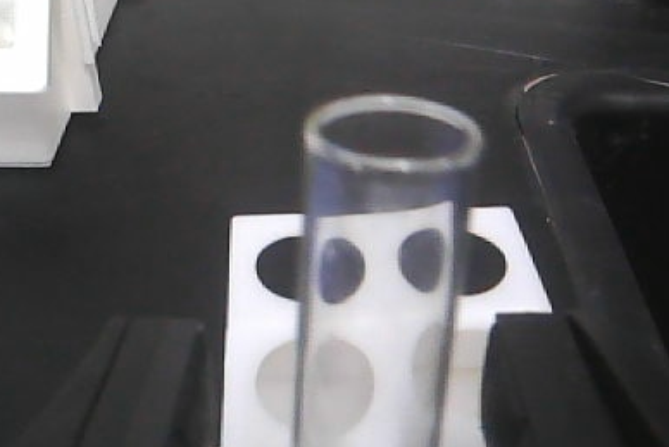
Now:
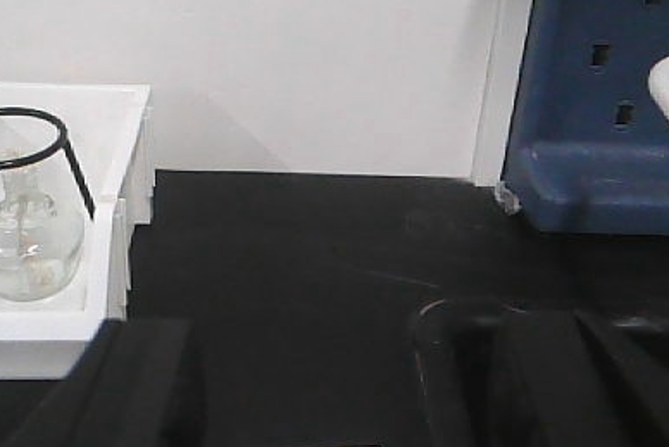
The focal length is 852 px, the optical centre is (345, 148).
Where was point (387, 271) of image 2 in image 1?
[471, 42]
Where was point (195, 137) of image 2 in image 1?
out of view
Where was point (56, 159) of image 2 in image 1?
out of view
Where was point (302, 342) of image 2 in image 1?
hidden
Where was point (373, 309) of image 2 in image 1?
[455, 86]
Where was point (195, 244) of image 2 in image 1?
[203, 13]
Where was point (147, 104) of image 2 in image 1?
out of view
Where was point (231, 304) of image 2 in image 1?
[253, 80]
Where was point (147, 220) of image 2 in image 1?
out of view
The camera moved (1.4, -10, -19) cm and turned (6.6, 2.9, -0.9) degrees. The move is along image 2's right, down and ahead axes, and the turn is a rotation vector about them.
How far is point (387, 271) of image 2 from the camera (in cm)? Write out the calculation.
Match in image 1: (471, 42)
Lens distortion: small
Without the rotation = (471, 42) rotated by (-6.6, -2.9, 0.9) degrees = (427, 143)
Shift in y = 143 - 271 = -128 px
Pixels from centre = 143 - 148 = -5 px
Depth = (focal length × move down - pixels from centre × move ahead) / shift = (852 × (-10) - (-5) × (-19)) / (-128) = (-8520 - 95) / (-128) = -8615 / (-128) = 67.3 cm
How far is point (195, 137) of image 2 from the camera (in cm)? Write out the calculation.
Match in image 1: out of view, so can't triangulate
Estimated depth ≈ 78.0 cm
